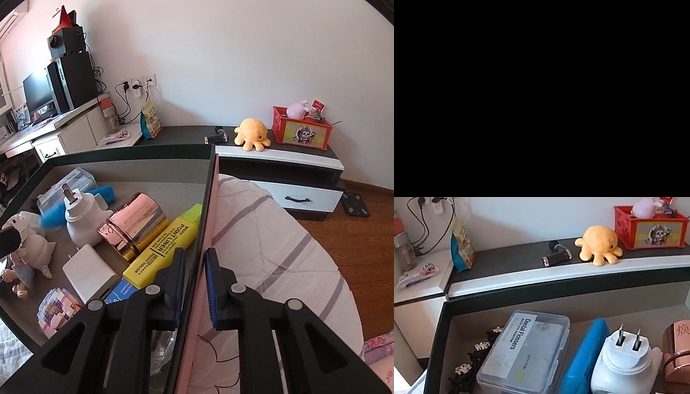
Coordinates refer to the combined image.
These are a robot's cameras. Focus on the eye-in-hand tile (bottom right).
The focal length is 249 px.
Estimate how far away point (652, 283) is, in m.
0.26
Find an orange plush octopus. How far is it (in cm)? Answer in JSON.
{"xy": [599, 244], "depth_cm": 97.4}
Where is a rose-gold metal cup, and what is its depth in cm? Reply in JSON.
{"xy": [686, 353], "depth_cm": 18.3}
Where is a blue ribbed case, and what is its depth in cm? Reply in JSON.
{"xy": [583, 357], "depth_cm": 20.8}
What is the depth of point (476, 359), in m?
0.21
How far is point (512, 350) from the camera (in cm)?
20.1
